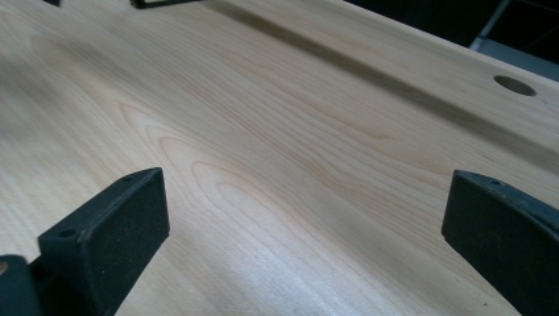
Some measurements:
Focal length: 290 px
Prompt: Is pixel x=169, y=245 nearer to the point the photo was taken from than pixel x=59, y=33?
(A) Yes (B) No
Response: A

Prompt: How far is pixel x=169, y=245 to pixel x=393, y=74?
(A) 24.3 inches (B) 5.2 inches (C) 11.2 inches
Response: C

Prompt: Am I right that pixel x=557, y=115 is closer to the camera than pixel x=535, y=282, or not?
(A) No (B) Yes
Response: A

